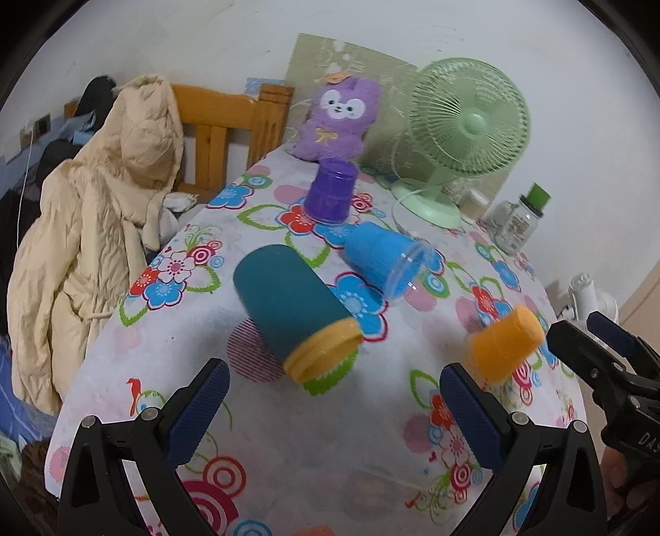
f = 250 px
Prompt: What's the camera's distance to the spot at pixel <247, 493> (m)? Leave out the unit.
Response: 0.123

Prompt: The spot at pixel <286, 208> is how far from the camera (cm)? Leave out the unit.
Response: 34.5

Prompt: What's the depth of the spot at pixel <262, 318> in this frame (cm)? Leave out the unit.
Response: 17.8

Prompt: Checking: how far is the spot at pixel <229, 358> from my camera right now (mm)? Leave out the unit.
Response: 186

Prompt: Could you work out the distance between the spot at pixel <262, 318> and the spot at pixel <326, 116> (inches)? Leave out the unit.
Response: 16.9

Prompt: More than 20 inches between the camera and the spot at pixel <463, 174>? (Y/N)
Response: N

